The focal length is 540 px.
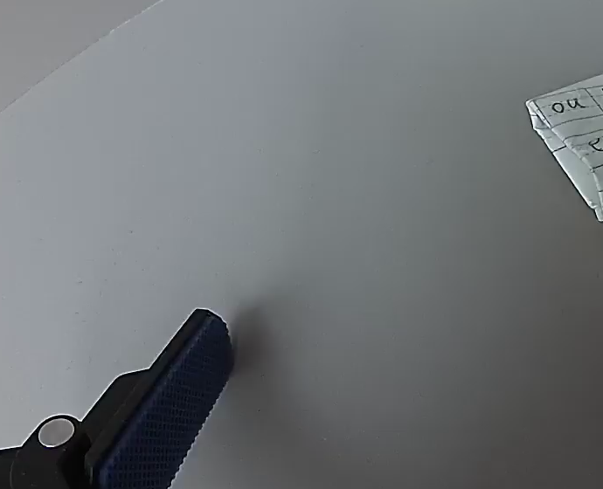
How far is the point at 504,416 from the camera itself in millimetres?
106

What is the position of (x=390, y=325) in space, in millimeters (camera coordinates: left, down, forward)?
(-20, 19, 123)

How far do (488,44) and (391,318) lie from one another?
0.09m

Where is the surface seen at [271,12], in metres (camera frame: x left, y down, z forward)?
(0.014, -0.084, 0.186)

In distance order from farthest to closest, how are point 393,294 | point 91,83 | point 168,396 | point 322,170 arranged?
1. point 91,83
2. point 322,170
3. point 393,294
4. point 168,396

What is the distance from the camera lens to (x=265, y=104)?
164 mm

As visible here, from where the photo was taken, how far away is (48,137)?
7.27 inches

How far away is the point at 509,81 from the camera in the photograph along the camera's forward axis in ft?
0.47

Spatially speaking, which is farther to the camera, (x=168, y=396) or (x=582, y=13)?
(x=582, y=13)

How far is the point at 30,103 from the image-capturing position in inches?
7.77

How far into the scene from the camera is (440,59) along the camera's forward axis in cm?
15.5

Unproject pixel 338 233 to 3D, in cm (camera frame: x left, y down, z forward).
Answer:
(-0.9, -0.3, 13.7)

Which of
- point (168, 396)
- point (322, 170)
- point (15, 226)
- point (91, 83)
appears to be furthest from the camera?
point (91, 83)

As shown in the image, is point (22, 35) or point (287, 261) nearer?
point (287, 261)

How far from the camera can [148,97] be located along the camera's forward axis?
179 mm

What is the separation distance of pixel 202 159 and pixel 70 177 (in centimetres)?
5.2

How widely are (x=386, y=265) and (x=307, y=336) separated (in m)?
0.03

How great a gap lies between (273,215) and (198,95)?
5.7 centimetres

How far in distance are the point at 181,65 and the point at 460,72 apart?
98mm

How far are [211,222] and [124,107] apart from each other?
64 millimetres

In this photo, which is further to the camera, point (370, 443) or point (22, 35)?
point (22, 35)

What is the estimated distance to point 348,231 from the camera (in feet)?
0.45

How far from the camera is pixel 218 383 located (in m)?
0.12
